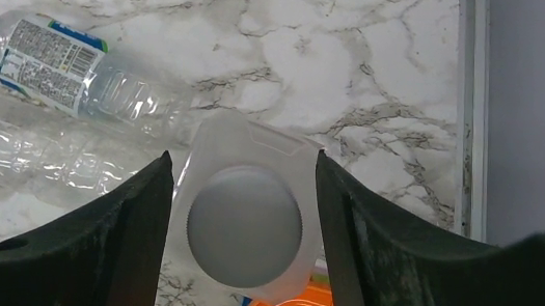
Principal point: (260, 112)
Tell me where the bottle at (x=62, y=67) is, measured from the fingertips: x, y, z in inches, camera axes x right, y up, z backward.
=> [-5.6, 2.1, -6.1]
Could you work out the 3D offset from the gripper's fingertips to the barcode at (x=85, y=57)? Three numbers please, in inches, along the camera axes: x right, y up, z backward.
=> [-5.0, 2.4, -6.2]
